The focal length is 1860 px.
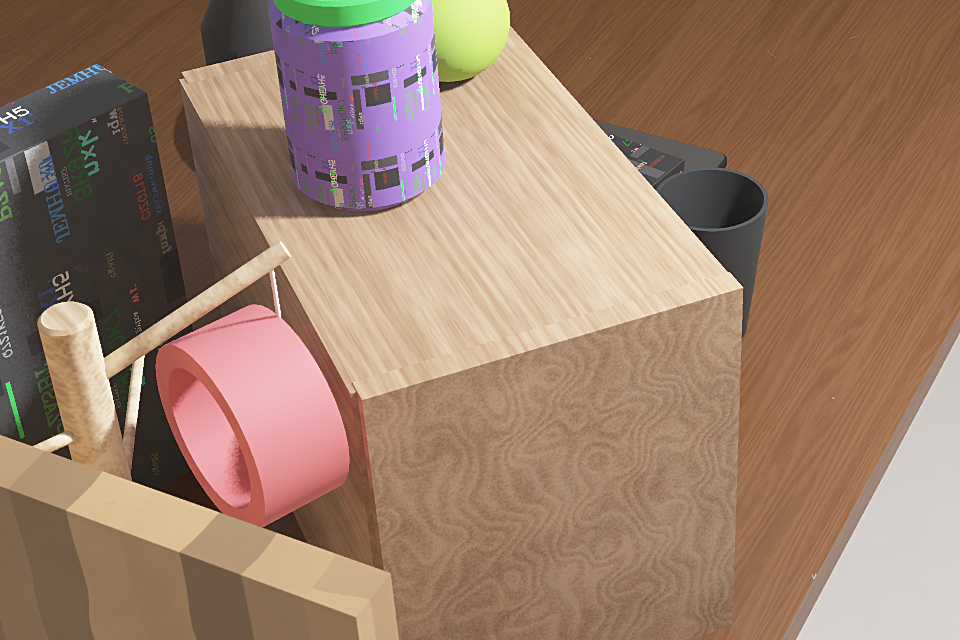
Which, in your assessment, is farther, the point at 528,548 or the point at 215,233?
the point at 215,233

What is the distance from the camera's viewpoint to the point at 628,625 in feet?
3.49

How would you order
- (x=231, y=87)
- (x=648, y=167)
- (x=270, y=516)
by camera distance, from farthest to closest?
1. (x=648, y=167)
2. (x=231, y=87)
3. (x=270, y=516)

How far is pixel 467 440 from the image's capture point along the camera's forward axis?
93.6cm

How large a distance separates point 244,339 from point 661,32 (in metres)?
0.87

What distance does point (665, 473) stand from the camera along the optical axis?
1.00m

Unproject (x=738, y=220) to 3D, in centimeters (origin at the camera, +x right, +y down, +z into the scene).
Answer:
(18.0, -6.9, 129.9)

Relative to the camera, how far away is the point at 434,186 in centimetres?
104.0

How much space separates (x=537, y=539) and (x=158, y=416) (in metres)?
0.31

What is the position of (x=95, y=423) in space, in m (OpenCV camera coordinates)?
(-0.182, 0.049, 0.880)

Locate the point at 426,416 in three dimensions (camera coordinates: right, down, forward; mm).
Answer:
(-26, 47, 916)

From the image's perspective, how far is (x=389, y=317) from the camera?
0.95 m

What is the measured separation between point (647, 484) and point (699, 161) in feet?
1.74

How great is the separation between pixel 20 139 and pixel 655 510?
40.9cm

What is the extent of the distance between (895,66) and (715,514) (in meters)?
0.69

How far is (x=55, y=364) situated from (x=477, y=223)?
0.840 feet

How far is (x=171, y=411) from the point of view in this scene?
934 mm

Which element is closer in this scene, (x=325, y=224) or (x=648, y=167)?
(x=325, y=224)

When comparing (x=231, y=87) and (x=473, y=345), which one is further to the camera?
(x=231, y=87)

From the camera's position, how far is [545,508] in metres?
0.98

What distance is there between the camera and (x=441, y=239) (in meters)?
1.00

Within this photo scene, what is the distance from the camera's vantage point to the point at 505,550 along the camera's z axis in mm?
991

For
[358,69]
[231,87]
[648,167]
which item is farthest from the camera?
[648,167]
